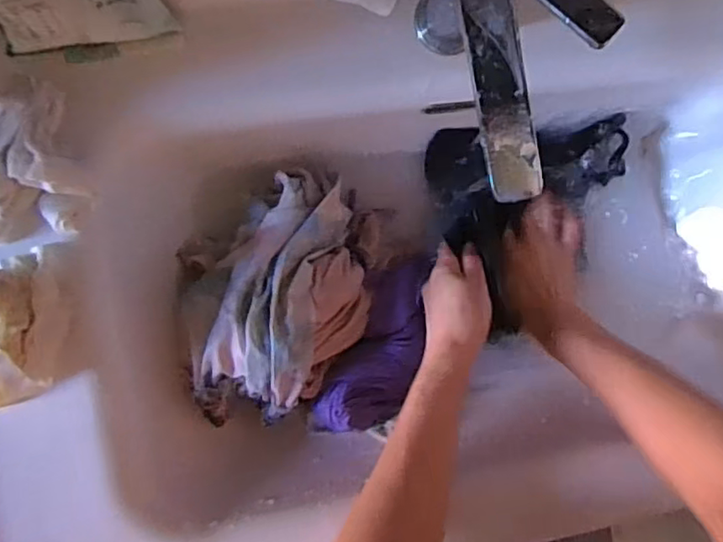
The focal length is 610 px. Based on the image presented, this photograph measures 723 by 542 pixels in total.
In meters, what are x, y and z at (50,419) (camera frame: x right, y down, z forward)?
(-0.225, 0.109, 0.482)

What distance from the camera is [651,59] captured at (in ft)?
1.762

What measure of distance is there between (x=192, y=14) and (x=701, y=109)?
0.466m

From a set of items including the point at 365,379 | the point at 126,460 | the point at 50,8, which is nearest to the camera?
the point at 50,8

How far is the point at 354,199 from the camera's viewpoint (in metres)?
0.594

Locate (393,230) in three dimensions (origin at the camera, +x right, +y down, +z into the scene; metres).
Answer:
(0.035, -0.041, 0.616)

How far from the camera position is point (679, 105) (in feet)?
1.821

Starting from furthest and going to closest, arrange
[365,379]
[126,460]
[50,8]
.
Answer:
1. [365,379]
2. [126,460]
3. [50,8]

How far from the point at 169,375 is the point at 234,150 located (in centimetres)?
20.8

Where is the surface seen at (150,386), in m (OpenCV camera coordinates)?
(-0.169, 0.094, 0.523)

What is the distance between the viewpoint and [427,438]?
45.0 centimetres

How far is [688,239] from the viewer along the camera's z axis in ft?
1.916

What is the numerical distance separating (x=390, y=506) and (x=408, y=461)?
1.31 inches

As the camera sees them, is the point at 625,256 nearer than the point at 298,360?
No

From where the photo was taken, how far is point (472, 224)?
1.872 ft

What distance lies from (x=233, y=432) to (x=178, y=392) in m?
0.060

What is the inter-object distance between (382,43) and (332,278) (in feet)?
0.731

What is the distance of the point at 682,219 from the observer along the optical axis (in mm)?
579

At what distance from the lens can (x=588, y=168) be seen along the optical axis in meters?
0.582

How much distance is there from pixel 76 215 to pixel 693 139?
21.39 inches

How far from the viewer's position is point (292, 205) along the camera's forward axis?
542mm

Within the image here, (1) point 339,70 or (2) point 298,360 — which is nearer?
(2) point 298,360

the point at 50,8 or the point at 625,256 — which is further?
the point at 625,256
